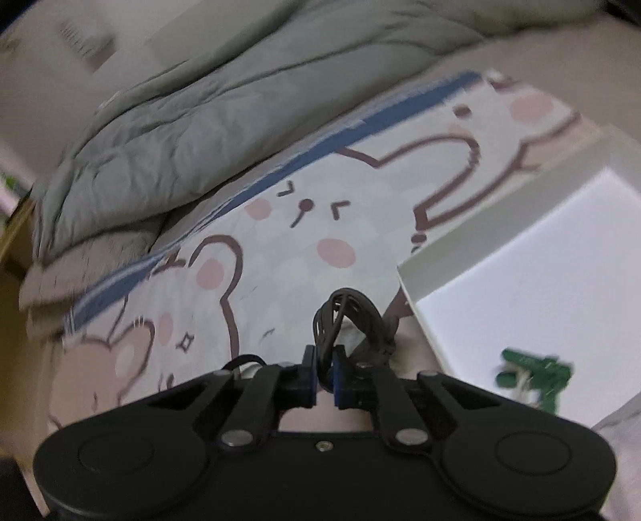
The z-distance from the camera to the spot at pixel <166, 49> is 66.4 cm.
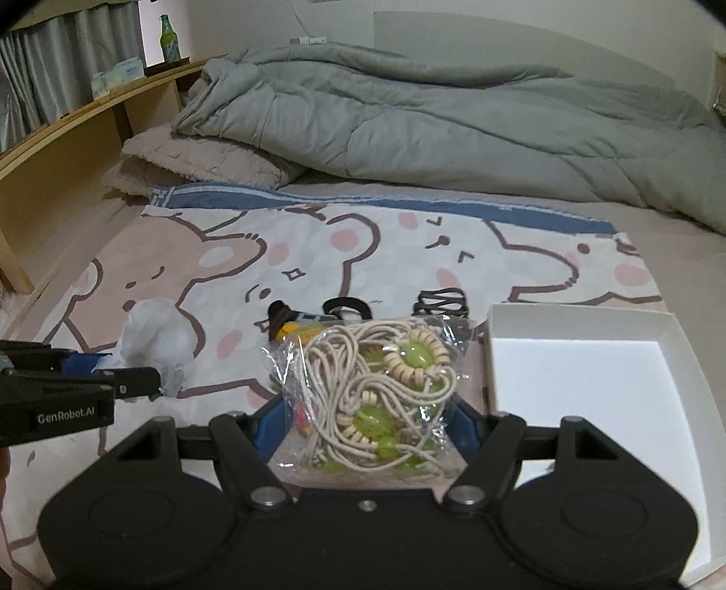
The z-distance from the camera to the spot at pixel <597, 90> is 66.0 cm.
